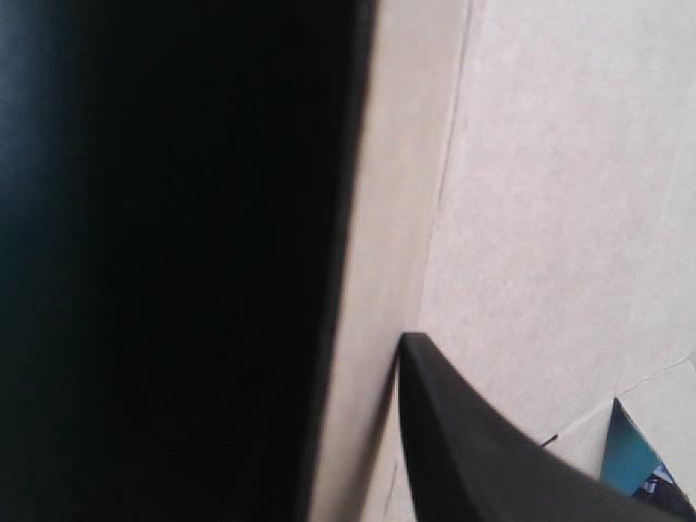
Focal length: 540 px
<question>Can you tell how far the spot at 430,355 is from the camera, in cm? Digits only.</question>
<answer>10.4</answer>
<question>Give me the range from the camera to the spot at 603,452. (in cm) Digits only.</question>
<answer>32.1</answer>
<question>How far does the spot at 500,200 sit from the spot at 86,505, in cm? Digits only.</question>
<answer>13.1</answer>
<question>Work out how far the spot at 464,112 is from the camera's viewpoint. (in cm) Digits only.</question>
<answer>14.1</answer>
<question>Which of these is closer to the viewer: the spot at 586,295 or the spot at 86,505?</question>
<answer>spot at 86,505</answer>
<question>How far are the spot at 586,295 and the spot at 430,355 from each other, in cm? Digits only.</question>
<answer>15.5</answer>
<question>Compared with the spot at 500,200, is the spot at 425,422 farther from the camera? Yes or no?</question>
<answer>no</answer>
